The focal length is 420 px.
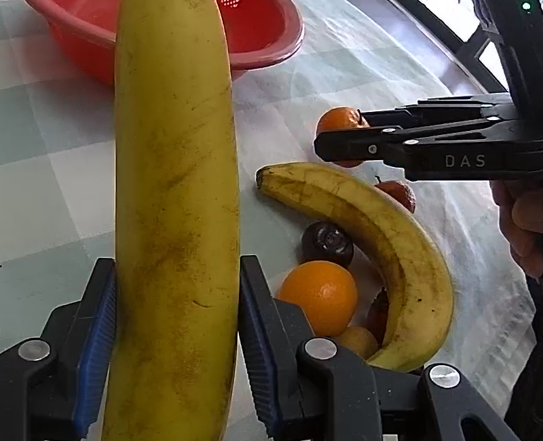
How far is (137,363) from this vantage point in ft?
0.31

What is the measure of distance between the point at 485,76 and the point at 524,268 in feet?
6.90

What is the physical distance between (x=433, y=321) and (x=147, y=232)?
0.13m

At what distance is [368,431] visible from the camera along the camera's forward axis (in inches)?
2.50

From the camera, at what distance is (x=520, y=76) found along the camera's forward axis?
6.76 inches

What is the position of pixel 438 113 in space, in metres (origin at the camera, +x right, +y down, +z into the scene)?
(0.114, -0.066, 0.259)

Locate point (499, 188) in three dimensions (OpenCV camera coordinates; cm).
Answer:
(13.6, -1.3, 22.0)

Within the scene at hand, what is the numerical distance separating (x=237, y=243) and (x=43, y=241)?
0.11 meters

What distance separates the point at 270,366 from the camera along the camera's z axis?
8.2 centimetres

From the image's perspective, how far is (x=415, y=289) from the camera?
0.18 m

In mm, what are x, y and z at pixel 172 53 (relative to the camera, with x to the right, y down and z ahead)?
(-24, -42, 96)

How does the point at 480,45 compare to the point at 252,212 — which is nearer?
the point at 252,212

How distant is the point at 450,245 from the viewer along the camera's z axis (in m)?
0.30

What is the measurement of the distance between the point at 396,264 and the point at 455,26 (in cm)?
245.4

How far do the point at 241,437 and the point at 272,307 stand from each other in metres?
0.10

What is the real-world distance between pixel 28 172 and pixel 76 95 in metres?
0.07

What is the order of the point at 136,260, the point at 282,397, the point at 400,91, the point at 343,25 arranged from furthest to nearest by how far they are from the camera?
1. the point at 343,25
2. the point at 400,91
3. the point at 136,260
4. the point at 282,397

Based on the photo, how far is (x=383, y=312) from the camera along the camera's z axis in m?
0.21

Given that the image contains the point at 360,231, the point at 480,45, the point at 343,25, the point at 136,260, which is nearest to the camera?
the point at 136,260

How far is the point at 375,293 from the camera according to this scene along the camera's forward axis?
0.23 meters

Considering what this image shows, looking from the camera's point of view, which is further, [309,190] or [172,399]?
[309,190]

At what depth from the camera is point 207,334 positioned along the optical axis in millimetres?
98

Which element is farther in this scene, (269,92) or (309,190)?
(269,92)
